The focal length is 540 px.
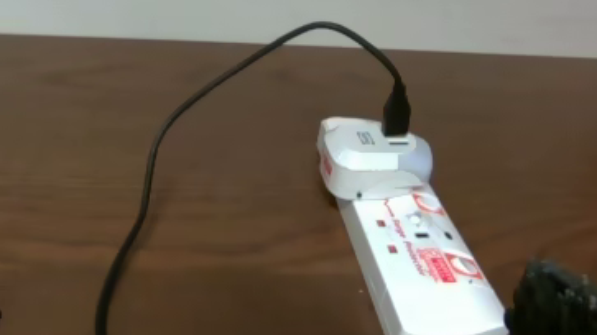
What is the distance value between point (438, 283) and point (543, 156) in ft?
0.765

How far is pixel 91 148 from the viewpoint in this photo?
1.328 ft

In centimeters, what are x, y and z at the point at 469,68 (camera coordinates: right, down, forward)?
(19.2, -11.4, 62.6)

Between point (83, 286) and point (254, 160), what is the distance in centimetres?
16.8

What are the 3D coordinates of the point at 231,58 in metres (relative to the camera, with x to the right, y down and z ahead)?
(-0.074, -0.120, 0.573)

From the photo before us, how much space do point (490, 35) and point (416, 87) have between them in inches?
6.34

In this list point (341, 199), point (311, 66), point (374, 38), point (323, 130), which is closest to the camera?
point (341, 199)

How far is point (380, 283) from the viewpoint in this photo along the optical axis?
0.310 m

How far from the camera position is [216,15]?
1.923 feet

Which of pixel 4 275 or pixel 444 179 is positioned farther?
pixel 444 179

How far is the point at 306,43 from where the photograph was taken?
623 millimetres

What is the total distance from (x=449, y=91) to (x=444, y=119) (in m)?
0.066

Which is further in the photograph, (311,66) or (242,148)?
(311,66)

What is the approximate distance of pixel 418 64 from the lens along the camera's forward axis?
61.4 cm

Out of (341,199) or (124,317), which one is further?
(341,199)

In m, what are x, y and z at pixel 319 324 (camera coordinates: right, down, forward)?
(0.011, 0.085, 0.303)

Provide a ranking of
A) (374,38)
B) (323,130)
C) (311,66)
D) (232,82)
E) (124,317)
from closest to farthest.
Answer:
(124,317), (323,130), (232,82), (311,66), (374,38)

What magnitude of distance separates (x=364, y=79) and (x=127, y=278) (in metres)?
0.347

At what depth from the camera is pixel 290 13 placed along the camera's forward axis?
0.600 metres

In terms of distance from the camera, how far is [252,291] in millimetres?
315

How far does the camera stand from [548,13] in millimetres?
652

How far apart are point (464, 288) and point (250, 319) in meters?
0.116

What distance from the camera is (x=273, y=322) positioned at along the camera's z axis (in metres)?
0.299
